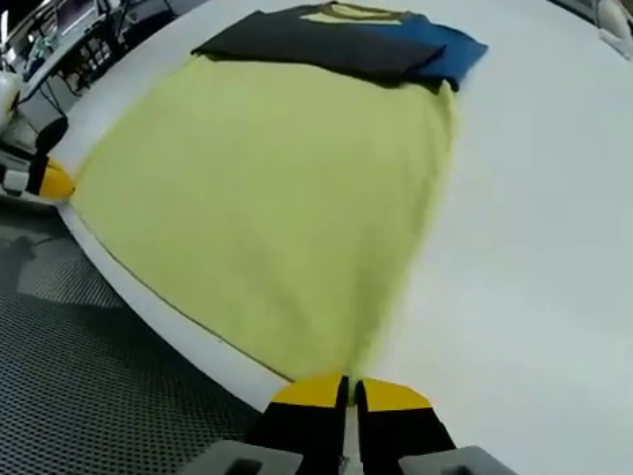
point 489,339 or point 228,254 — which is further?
point 228,254

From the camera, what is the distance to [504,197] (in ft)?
0.507

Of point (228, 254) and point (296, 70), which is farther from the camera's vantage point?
point (296, 70)

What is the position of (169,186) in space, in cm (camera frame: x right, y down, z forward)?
(-11.6, -4.0, 20.1)

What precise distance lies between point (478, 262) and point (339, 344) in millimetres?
88

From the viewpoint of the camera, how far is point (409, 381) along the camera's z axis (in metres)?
0.120

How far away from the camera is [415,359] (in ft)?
0.406

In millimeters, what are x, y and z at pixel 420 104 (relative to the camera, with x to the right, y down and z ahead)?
(81, -108, 201)

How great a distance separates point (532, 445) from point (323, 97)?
0.933ft

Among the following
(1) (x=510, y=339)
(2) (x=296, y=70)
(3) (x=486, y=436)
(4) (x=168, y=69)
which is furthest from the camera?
(4) (x=168, y=69)

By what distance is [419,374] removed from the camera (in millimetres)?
120

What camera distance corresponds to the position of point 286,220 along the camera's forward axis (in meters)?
0.169

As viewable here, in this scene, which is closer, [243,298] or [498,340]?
[498,340]

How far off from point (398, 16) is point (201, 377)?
0.440 m

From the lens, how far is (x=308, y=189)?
0.580ft

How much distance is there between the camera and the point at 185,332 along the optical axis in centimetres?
14.9

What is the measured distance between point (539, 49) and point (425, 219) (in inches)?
15.09

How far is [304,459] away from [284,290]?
0.326ft

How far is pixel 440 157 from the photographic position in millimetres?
175

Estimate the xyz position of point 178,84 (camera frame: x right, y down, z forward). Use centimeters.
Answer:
(-17.0, -18.4, 27.9)

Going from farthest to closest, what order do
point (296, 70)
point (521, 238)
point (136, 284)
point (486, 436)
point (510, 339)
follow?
point (296, 70) → point (136, 284) → point (521, 238) → point (510, 339) → point (486, 436)

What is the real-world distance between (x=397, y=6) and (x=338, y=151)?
13.84 inches

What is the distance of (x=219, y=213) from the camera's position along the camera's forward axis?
0.590 feet
